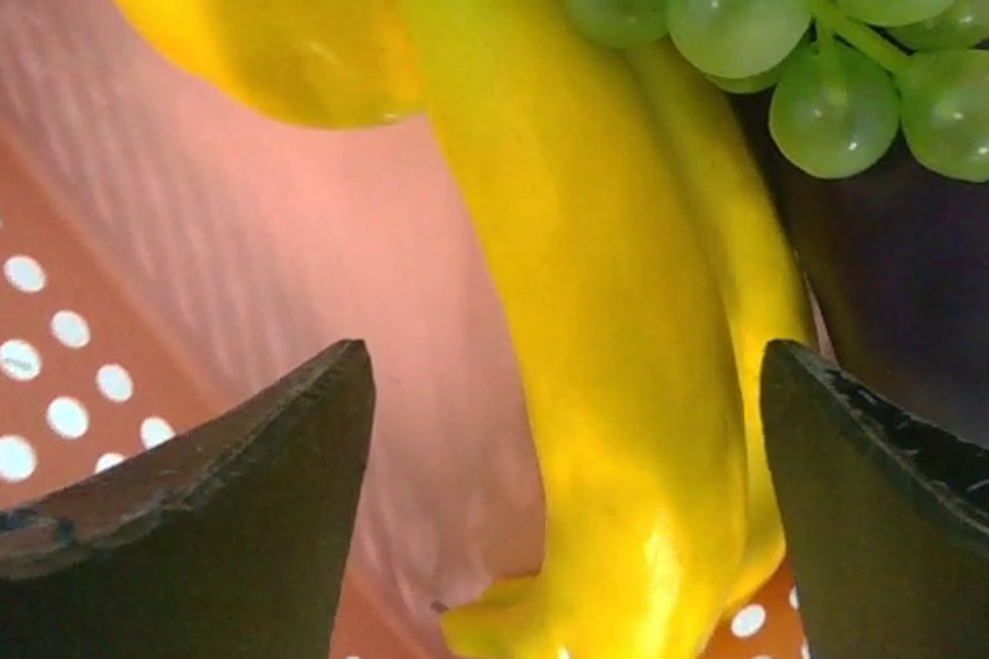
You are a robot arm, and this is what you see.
Teleop check — nudging the hand 20 millimeters forward, would it still be short of the pink basket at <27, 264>? (Y/N)
Y
what sideways move puts the gripper in line with the yellow banana at <596, 626>, in mm?
right: 5
In which direction and by how much should the end effector translate sideways to align with the pink basket, in mm?
left: 115
